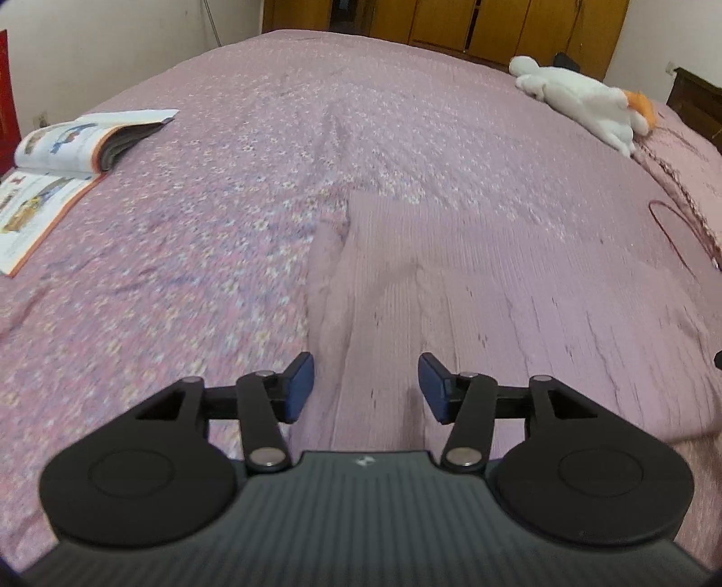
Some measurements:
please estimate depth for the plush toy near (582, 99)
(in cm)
about 75.4 cm
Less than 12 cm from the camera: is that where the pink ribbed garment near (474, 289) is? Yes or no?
no
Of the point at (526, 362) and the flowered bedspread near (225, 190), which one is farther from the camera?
the flowered bedspread near (225, 190)
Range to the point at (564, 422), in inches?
about 2.5 in
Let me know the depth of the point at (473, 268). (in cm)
about 27.6 cm
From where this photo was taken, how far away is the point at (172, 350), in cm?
about 18.5 cm
